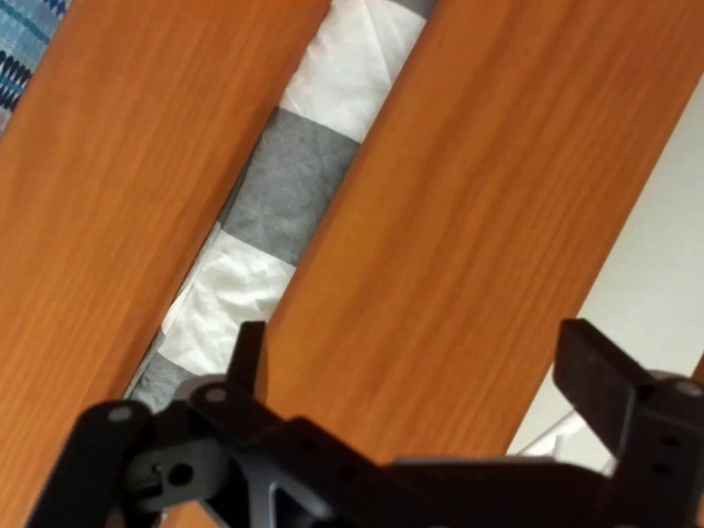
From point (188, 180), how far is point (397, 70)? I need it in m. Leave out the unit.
0.134
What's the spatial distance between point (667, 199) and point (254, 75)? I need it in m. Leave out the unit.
0.232
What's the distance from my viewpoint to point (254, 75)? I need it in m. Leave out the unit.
0.295
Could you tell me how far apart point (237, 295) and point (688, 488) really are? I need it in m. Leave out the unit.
0.247
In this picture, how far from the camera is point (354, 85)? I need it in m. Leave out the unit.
0.311
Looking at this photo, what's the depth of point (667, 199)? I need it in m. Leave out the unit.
0.297
